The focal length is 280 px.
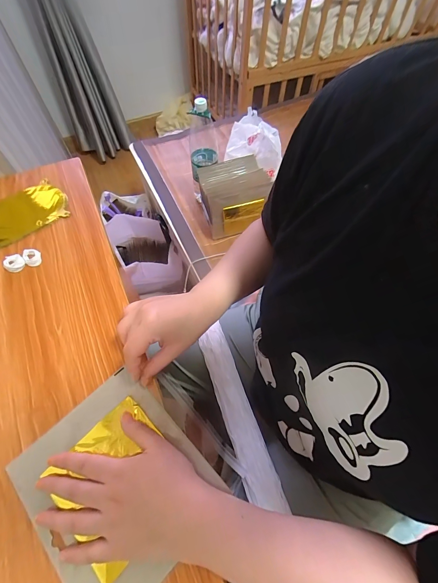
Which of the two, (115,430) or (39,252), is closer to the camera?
(115,430)

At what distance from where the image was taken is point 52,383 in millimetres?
350

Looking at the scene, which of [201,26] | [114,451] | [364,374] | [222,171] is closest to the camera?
[364,374]

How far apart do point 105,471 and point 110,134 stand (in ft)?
6.512

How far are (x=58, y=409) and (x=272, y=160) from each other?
89.1 cm

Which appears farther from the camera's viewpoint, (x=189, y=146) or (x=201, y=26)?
(x=201, y=26)

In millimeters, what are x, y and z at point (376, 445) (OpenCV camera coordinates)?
(134, 131, 234)

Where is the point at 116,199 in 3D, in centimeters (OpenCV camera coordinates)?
(-47.6, -42.7, 127.4)

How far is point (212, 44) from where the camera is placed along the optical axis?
128.5 cm

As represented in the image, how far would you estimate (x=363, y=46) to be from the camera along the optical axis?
49.37 inches

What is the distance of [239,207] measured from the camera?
0.823 metres

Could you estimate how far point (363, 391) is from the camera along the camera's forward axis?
23.9 cm

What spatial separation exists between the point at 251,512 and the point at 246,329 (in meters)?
0.354

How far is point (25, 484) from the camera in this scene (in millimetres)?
292

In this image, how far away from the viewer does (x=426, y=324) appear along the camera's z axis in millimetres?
317

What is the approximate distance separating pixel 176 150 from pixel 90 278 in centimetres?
87.3

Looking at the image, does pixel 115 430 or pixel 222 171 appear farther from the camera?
pixel 222 171

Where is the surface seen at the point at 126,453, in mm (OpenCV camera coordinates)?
(-102, 180, 306)

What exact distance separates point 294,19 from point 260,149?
2.022ft

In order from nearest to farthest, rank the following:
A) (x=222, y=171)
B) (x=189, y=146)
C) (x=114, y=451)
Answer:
(x=114, y=451), (x=222, y=171), (x=189, y=146)

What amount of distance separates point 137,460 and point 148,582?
101 millimetres

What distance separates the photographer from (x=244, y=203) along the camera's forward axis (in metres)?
0.810

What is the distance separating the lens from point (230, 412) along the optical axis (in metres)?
0.519
